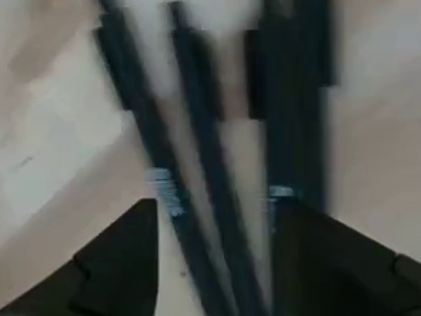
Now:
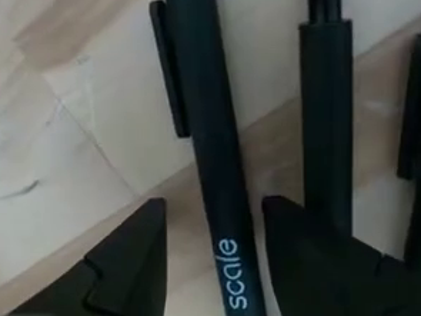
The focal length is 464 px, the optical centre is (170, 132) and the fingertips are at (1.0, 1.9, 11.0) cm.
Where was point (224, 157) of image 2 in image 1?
[152, 119]
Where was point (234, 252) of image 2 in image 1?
[168, 177]
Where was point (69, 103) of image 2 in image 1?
[45, 101]
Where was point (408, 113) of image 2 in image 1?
[246, 77]
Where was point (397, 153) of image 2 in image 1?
[247, 105]
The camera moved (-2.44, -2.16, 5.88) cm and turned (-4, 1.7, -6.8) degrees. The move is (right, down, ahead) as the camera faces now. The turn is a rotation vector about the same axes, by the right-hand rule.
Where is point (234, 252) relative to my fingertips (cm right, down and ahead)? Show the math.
In image 1: (168, 177)
Lens distortion: small
Corrected for the turn = (168, 177) rotated by (4, -1.7, 6.8) degrees = (151, 143)
Shift in y = 143 - 252 = -109 px
Pixels from centre = 143 - 132 = 11 px
Depth = (focal length * move down - pixels from centre * move ahead) / shift = (464 * (-2.16) - 11 * 5.88) / (-109) = (-1002.24 - 64.68) / (-109) = -1066.92 / (-109) = 9.8 cm
Right of the camera = (x - centre x) * depth / focal length = (234 - 170) * 9.8 / 464 = 1.4 cm
Down from the camera = (y - centre y) * depth / focal length = (252 - 132) * 9.8 / 464 = 2.5 cm
Offset = (right, down, depth) - fingertips = (1.4, 2.5, 9.8) - (1.0, 1.9, 11.0) = (0.4, 0.6, -1.2) cm
Between the fingers? yes
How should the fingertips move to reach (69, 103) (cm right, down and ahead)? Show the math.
In image 1: (45, 101)
Lens distortion: small
Corrected for the turn = (45, 101) rotated by (4, -1.7, 6.8) degrees = (36, 52)
Shift in y = 52 - 103 = -51 px
Pixels from centre = 52 - 132 = -80 px
Depth = (focal length * move down - pixels from centre * move ahead) / shift = (464 * (-2.16) - (-80) * 5.88) / (-51) = (-1002.24 - (-470.4)) / (-51) = -531.84 / (-51) = 10.4 cm
Right of the camera = (x - centre x) * depth / focal length = (69 - 170) * 10.4 / 464 = -2.3 cm
Down from the camera = (y - centre y) * depth / focal length = (103 - 132) * 10.4 / 464 = -0.7 cm
Offset = (right, down, depth) - fingertips = (-2.3, -0.7, 10.4) - (1.0, 1.9, 11.0) = (-3.3, -2.6, -0.6) cm
Between the fingers? no
